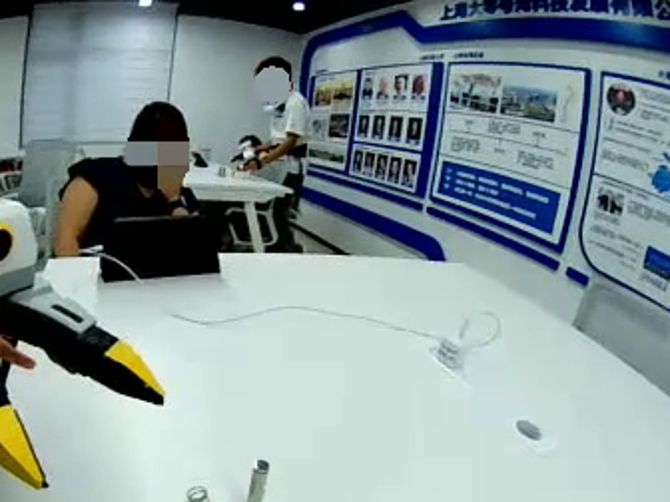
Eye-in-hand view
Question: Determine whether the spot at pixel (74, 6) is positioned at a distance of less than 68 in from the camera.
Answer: no

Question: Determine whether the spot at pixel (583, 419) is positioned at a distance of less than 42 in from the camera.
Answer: yes

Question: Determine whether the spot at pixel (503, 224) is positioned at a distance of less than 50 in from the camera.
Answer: no

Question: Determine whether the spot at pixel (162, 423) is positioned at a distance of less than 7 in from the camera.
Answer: no

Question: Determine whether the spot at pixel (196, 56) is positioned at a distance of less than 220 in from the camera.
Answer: yes

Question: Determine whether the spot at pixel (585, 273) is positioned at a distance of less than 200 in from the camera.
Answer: yes

